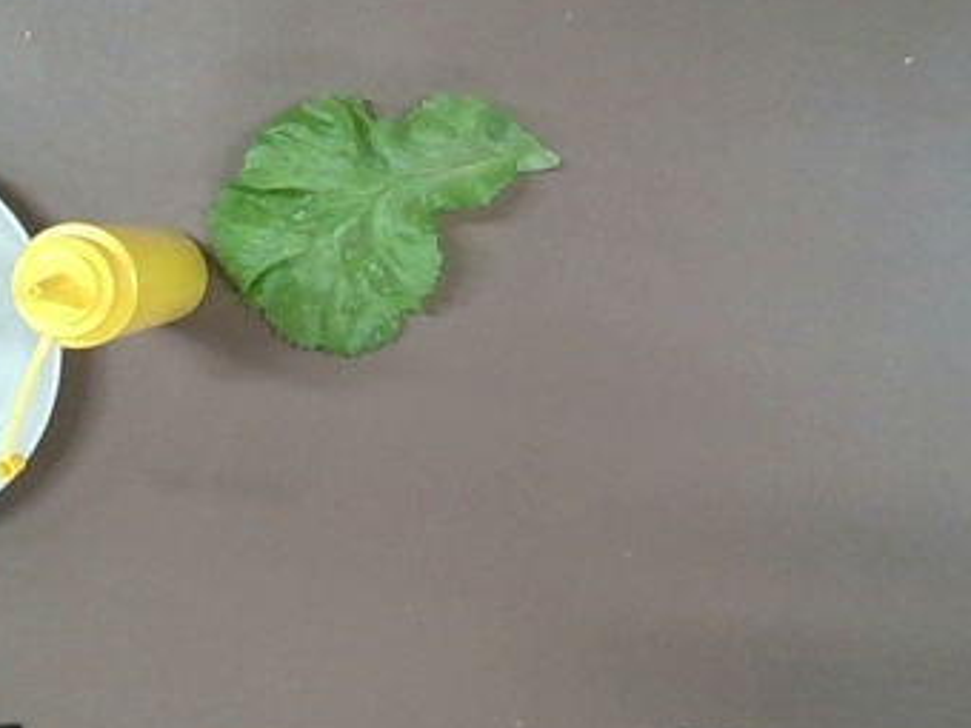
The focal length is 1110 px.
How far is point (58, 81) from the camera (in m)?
0.55
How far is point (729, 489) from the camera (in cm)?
56.1
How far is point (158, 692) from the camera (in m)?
0.58
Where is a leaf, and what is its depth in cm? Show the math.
Location: (355, 212)
Endpoints: (257, 312), (460, 95)
Size in the image = √((460 - 257)² + (312 - 95)²) = 297 px
Real size ≈ 14.6 cm
Distance = focal length × real size / size in the image = 1110 × 14.6 / 297 = 54.6 cm
